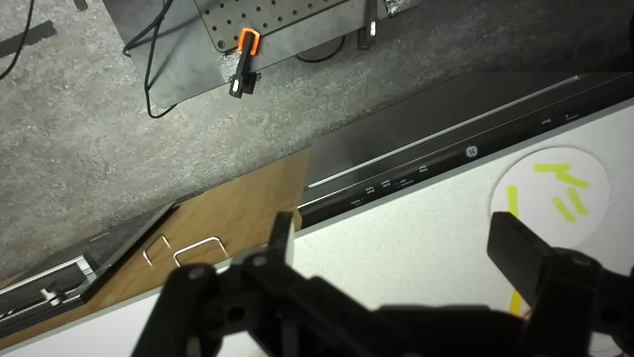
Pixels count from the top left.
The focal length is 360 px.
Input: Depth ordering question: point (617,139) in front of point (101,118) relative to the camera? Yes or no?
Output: Yes.
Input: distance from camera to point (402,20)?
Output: 1199 millimeters.
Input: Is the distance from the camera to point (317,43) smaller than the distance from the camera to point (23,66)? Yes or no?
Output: Yes.
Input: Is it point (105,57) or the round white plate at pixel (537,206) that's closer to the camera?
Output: The round white plate at pixel (537,206).
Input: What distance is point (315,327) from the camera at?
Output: 84 millimeters.
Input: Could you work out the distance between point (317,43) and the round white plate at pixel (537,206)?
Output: 413 millimeters.
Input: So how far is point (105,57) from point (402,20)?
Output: 1027 millimeters.
